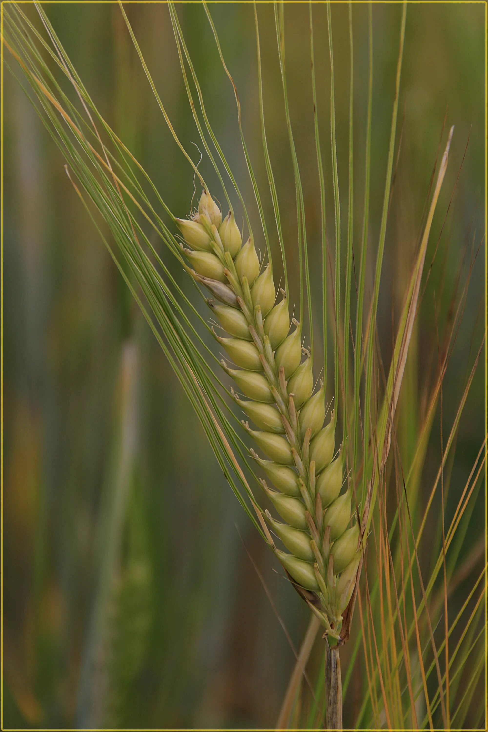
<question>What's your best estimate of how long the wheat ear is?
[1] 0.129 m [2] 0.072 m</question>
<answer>2</answer>
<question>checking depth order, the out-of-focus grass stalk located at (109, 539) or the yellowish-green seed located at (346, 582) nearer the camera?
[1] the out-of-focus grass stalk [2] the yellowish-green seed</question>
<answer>2</answer>
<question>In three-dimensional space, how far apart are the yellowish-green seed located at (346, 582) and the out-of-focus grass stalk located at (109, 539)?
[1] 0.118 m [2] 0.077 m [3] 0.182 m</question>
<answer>2</answer>
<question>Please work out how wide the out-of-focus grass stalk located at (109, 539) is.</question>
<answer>0.005 m</answer>
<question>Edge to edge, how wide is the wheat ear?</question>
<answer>0.013 m</answer>
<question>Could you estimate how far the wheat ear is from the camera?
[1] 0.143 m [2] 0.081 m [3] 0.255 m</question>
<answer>2</answer>
